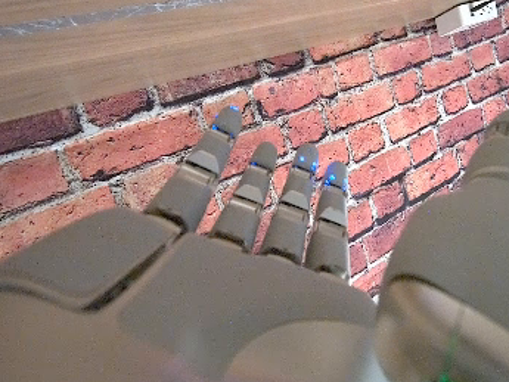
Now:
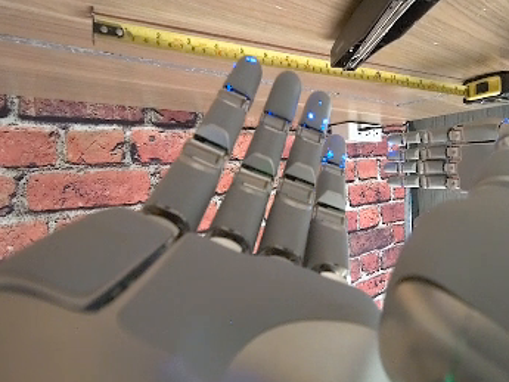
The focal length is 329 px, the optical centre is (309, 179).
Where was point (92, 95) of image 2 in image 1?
[216, 60]
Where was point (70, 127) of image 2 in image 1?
[203, 102]
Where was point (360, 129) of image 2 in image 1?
[473, 8]
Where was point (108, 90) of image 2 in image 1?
[232, 48]
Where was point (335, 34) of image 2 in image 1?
out of view
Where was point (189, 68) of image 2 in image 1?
out of view
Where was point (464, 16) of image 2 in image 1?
out of view
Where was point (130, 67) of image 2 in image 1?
[266, 3]
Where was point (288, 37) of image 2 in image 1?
out of view
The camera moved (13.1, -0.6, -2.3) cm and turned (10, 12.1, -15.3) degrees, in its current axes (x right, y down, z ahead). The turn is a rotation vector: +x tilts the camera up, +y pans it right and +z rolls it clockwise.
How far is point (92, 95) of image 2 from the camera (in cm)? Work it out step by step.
Same point in image 1: (216, 60)
Lens distortion: small, but non-square pixels can throw off triangulation
Estimated depth ≈ 51.3 cm
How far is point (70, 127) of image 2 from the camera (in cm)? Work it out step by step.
Same point in image 1: (203, 102)
Lens distortion: small, but non-square pixels can throw off triangulation
Estimated depth ≈ 54.4 cm
